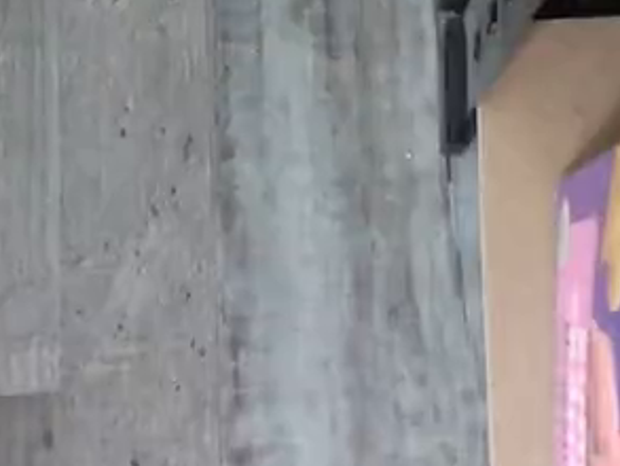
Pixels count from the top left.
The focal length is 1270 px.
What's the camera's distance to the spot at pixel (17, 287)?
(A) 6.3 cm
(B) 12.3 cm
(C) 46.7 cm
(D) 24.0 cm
(C) 46.7 cm
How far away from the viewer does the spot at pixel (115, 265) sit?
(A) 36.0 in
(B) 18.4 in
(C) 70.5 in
(B) 18.4 in
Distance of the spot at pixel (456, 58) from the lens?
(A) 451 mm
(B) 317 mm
(A) 451 mm
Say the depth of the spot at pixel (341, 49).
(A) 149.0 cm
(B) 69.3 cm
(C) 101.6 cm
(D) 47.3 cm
(D) 47.3 cm
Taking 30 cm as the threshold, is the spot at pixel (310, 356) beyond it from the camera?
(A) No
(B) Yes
(B) Yes
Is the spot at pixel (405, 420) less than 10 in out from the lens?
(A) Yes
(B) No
(B) No
